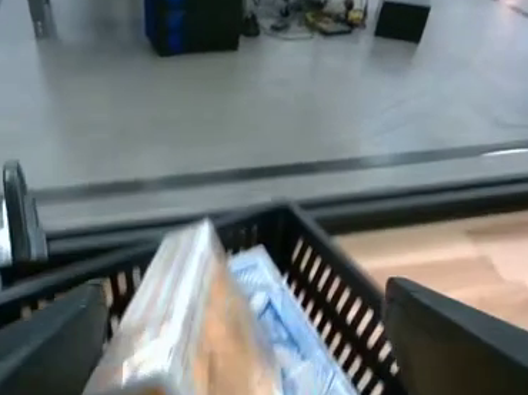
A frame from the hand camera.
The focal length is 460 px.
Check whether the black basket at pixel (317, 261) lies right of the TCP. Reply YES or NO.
YES
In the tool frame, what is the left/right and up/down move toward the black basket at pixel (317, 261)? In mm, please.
right: 44 mm, then down: 43 mm
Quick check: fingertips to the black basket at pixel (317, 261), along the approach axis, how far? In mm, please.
109 mm
